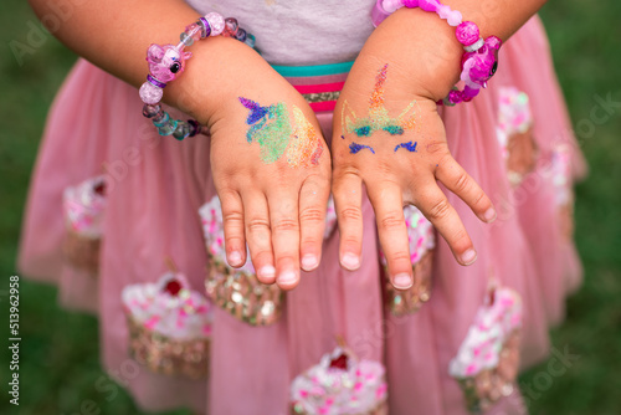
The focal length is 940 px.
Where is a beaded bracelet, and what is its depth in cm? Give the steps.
Position in the image: (175, 66)
Endpoints: (150, 119), (216, 13)
Size in the image = √((216 − 150)² + (119 − 13)²) = 125 px
Physical size ≈ 4.9 cm
Distance = focal length × physical size ÷ size in the image = 940 × 4.9 ÷ 125 = 36.8 cm
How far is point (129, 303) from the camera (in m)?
0.456
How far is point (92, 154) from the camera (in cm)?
48.2
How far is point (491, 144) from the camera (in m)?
0.430
